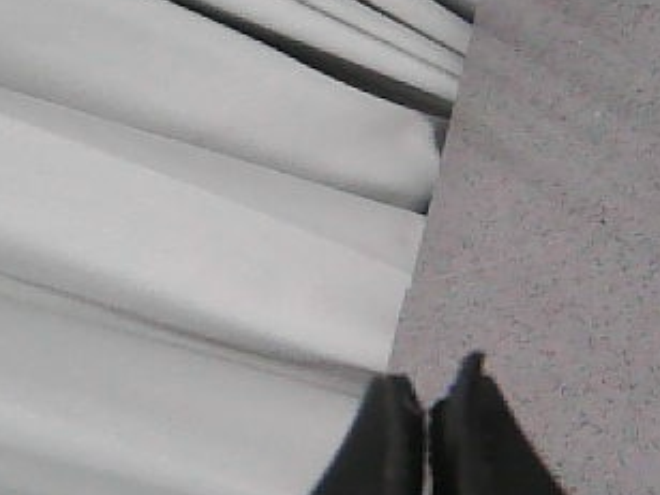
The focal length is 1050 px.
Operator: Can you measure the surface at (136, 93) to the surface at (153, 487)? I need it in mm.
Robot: 267
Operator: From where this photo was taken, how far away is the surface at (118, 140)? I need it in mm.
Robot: 695
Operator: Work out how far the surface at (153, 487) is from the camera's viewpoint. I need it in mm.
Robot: 681
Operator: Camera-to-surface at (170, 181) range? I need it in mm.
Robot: 703
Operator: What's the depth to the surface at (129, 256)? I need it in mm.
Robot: 698
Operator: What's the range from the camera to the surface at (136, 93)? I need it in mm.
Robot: 754
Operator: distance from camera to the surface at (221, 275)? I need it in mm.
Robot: 725
